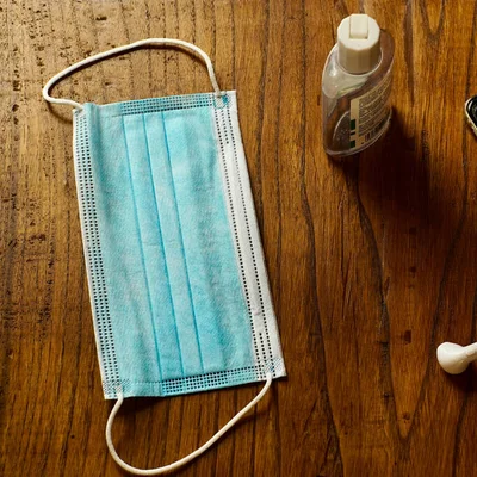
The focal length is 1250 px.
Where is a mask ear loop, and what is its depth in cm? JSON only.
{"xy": [116, 53], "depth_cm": 73.6}
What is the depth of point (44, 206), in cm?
71.7
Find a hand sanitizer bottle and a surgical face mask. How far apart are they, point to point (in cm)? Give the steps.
Hand sanitizer bottle: at (357, 86), depth ≈ 67.7 cm
Surgical face mask: at (172, 246), depth ≈ 71.4 cm
Difference across the image ≈ 13.7 cm
Depth difference = 71.4 − 67.7 = 3.7 cm
Total distance = √(difference across the image² + depth difference²) = √(13.7² + 3.7²) = 14.2 cm
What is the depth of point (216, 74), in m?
0.736
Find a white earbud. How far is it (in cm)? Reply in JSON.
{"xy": [474, 351], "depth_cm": 69.0}
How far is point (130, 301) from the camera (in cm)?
70.6
